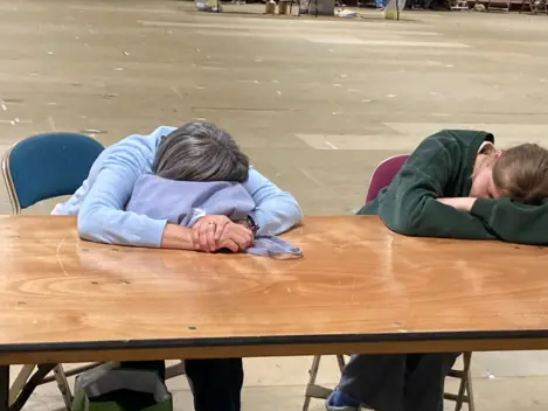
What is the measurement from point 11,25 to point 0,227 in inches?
485

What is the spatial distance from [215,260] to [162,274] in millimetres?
167

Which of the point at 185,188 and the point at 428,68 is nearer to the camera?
the point at 185,188

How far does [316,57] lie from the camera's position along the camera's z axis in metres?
11.8

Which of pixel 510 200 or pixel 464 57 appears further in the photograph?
pixel 464 57

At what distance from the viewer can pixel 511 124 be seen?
798cm

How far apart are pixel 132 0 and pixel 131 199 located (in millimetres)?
19957

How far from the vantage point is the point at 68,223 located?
94.6 inches

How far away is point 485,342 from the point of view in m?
1.82

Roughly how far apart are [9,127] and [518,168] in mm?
5063

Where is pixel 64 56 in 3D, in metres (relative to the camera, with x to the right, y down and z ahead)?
(-2.48, -1.77, 10.65)

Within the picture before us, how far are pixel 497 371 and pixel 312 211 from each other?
1954 mm

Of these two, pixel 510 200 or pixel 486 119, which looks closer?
pixel 510 200

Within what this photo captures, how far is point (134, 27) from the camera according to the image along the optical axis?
14820 millimetres

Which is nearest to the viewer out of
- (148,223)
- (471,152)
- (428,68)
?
(148,223)

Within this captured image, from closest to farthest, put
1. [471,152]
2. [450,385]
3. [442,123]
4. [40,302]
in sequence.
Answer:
[40,302] < [471,152] < [450,385] < [442,123]

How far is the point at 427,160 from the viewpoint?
262 centimetres

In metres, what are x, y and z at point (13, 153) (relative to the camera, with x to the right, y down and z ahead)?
(-0.83, -0.16, 2.84)

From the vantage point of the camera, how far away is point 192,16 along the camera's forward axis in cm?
1749

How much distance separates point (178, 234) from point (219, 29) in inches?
519

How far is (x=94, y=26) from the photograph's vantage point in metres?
14.6

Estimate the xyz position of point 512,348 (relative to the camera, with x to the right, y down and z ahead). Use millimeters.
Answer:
(490, 294, 1839)

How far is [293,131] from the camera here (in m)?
7.22
